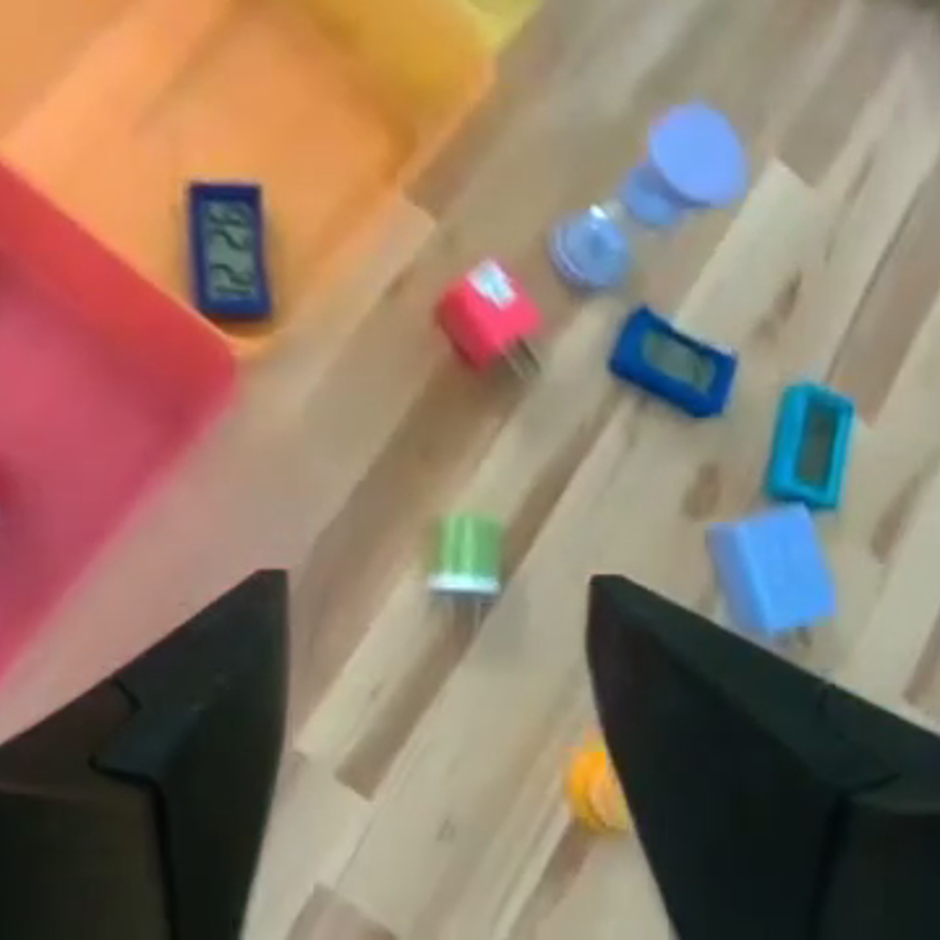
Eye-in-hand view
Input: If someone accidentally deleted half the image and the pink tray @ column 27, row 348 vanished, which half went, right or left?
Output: left
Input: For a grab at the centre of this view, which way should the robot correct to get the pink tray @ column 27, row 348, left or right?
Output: left
